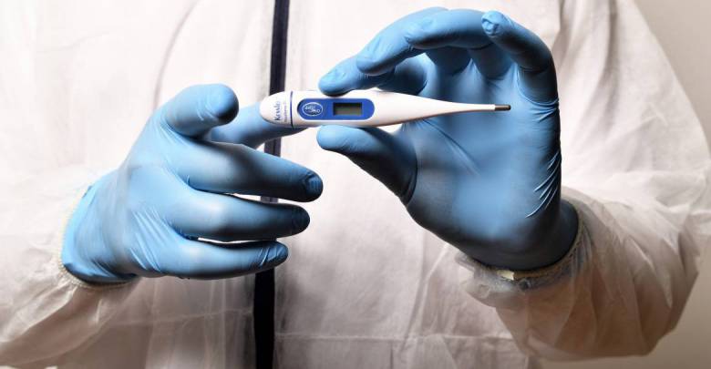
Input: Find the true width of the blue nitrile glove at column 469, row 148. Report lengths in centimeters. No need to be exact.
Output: Around 10 cm, I'd say.
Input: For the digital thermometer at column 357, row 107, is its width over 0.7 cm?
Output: yes
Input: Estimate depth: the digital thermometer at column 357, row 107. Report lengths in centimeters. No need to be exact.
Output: That's 52 cm.
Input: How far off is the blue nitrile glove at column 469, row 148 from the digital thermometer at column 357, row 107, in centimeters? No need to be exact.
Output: Roughly 7 cm in a straight line.
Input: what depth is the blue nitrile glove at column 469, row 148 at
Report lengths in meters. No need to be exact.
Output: Roughly 0.55 m.
